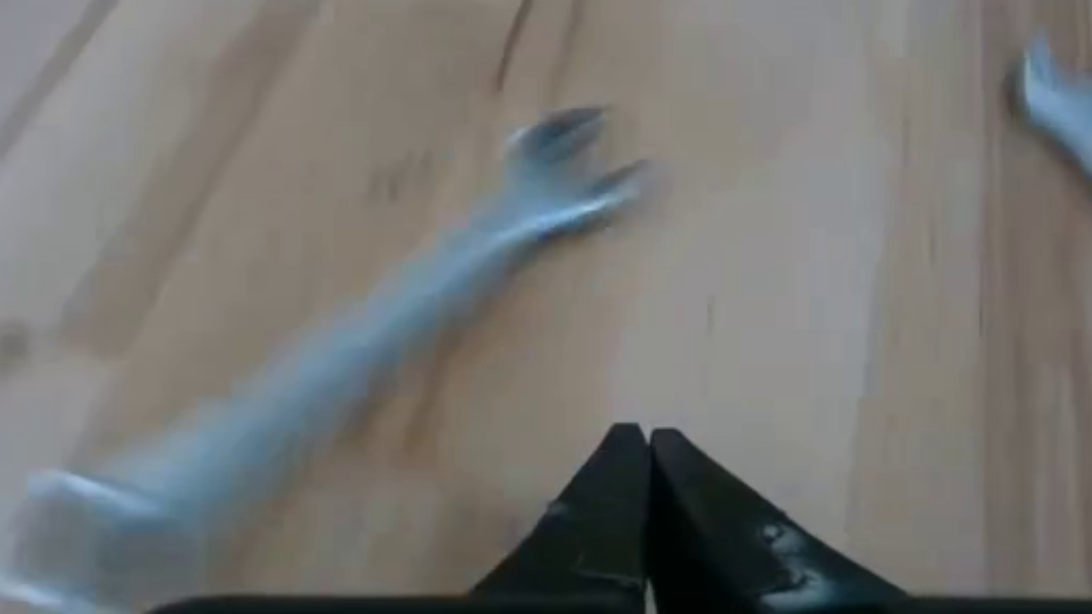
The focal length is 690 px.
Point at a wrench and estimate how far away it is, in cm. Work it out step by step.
Position in the image: (115, 536)
Endpoints: (24, 600), (632, 164)
Apparent size = sqrt((632 - 24)^2 + (600 - 164)^2) = 748 px
Real size: about 13.2 cm
Depth = focal length * real size / apparent size = 690 * 13.2 / 748 = 12.2 cm
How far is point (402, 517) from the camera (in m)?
0.116
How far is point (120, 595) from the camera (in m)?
0.110
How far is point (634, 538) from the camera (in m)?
0.069
